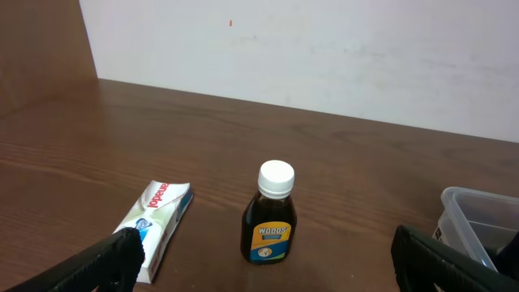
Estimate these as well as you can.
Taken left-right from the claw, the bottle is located 7 mm right.
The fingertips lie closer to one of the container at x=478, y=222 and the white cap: the white cap.
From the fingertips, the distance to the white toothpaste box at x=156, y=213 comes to 211 mm.
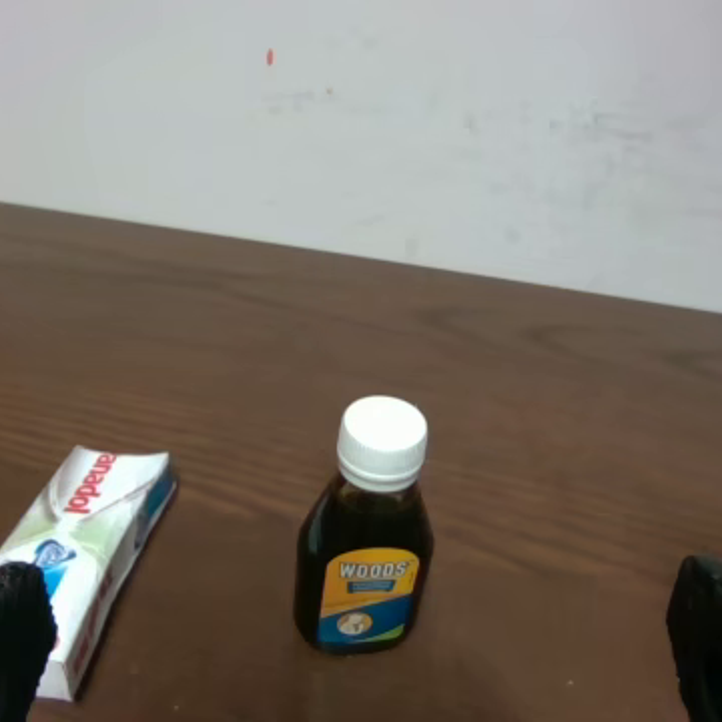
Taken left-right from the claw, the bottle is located 7 mm right.
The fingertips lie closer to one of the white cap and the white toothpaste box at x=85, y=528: the white cap.
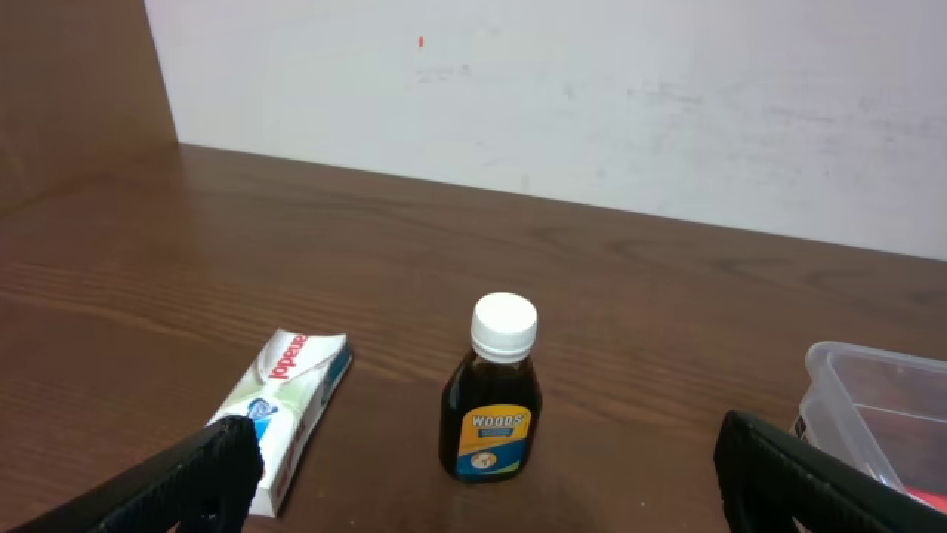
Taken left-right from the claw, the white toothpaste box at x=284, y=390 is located 110 mm left.
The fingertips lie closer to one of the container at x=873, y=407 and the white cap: the white cap.
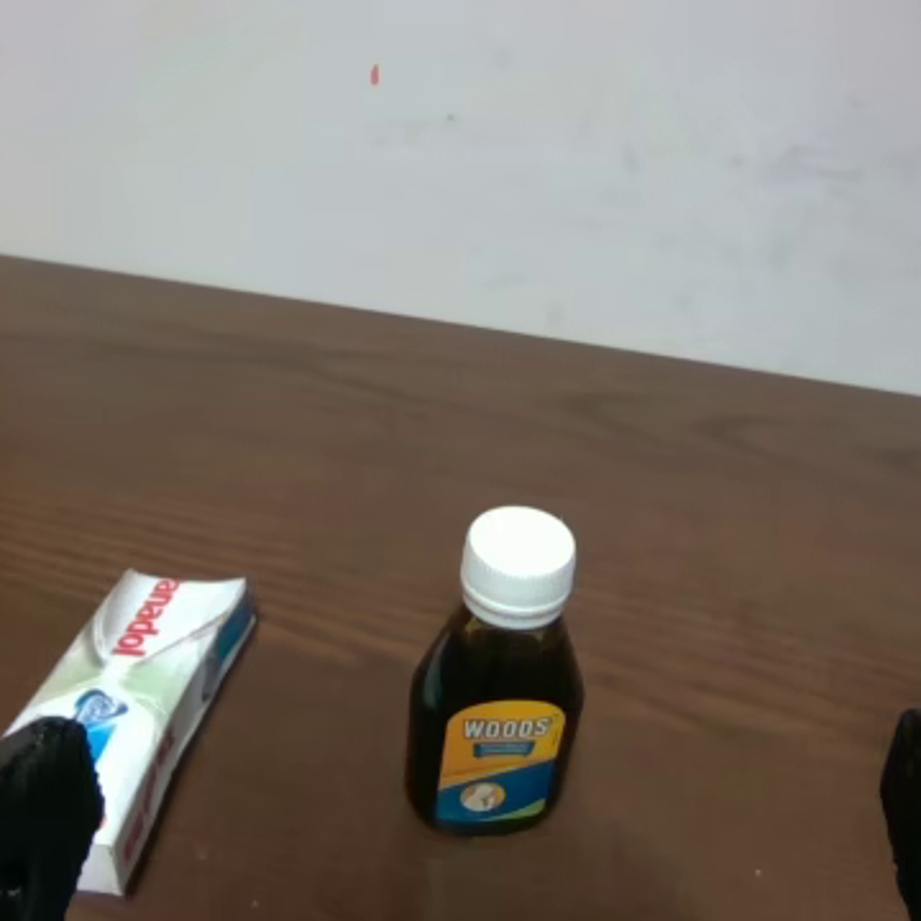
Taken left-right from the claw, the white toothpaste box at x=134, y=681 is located 110 mm left.
